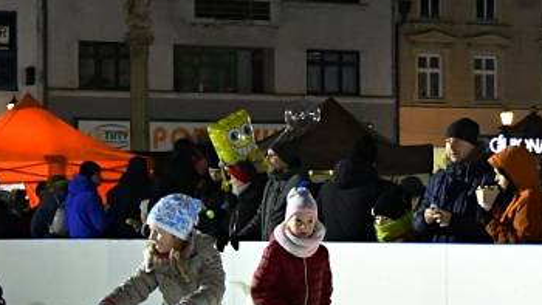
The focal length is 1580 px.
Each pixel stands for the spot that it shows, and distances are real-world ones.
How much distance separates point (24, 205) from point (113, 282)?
561 cm

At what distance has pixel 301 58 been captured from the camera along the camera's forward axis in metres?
45.7

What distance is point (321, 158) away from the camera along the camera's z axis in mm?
20857

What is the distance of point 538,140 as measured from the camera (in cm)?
2464

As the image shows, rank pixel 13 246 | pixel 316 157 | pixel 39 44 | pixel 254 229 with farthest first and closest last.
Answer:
pixel 39 44, pixel 316 157, pixel 13 246, pixel 254 229

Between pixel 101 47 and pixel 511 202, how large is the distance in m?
33.4

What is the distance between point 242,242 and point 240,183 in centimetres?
54

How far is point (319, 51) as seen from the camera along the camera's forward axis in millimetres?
46058

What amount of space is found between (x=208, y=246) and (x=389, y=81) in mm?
39402

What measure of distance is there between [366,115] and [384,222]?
3507cm

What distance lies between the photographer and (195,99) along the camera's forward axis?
143 ft

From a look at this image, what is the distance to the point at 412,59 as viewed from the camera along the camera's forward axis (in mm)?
47973

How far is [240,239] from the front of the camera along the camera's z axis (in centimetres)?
1322

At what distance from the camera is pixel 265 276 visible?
908cm

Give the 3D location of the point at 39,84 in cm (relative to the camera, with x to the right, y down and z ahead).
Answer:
(-613, -181, 4159)

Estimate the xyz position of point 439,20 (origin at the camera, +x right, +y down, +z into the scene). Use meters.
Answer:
(5.10, -4.00, 48.58)

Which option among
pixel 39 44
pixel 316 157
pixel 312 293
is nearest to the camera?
pixel 312 293

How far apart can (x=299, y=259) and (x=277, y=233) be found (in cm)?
20

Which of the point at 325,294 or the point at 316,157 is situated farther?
the point at 316,157

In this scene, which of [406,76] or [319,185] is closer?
[319,185]

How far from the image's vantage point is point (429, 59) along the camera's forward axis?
48.4 metres

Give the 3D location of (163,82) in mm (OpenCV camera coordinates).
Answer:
(-2958, -1916, 43347)

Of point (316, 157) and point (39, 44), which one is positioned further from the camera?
point (39, 44)
